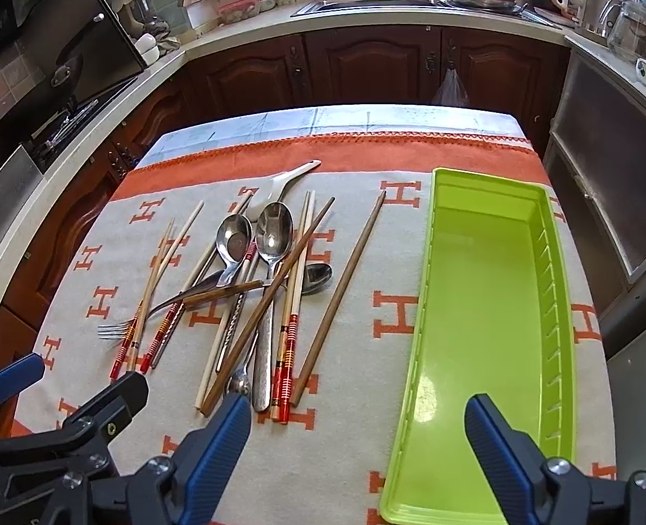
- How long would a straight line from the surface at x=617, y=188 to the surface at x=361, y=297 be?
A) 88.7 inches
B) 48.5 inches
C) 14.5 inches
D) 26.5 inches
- D
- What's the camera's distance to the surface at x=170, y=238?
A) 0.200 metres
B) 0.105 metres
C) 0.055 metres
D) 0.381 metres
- D
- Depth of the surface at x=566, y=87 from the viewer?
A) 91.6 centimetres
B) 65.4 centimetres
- B
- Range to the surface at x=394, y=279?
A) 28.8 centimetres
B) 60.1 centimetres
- A
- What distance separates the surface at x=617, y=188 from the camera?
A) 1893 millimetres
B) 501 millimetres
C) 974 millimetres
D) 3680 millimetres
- B
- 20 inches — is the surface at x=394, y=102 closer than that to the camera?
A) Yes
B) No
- B
